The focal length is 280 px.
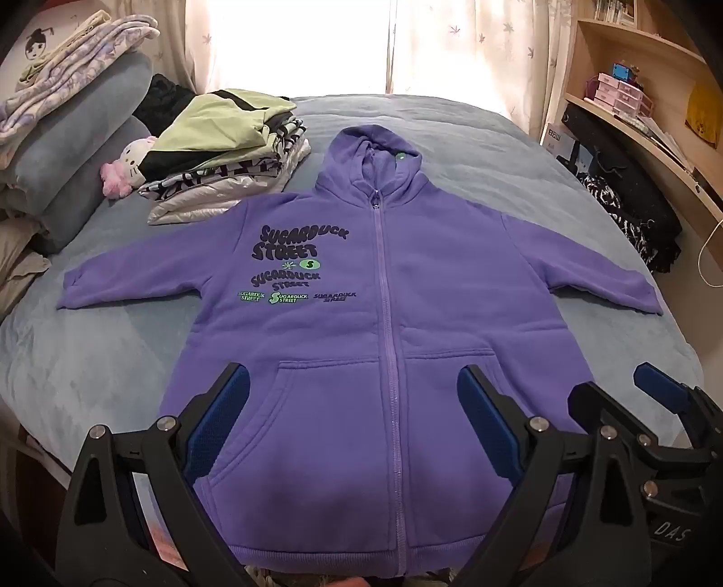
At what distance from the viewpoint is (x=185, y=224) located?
48.4 cm

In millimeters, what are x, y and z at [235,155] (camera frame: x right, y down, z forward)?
(-208, -235, 418)

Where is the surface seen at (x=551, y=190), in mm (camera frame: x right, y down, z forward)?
(591, -303, 660)

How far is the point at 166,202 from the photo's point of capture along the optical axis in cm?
44.5

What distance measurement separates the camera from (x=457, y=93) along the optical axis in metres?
1.335

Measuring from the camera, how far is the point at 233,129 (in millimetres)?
402

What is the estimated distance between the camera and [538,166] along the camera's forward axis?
77.3cm

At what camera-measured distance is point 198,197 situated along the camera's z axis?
449 millimetres

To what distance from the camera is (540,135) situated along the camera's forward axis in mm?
1350

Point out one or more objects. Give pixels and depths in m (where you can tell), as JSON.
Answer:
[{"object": "purple zip hoodie", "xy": [434, 290]}, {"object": "white plush toy", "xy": [127, 166], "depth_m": 0.571}, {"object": "blue-grey bed", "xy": [99, 361]}]

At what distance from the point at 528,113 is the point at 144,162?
1.962 m

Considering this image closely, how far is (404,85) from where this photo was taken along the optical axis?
136.7 centimetres
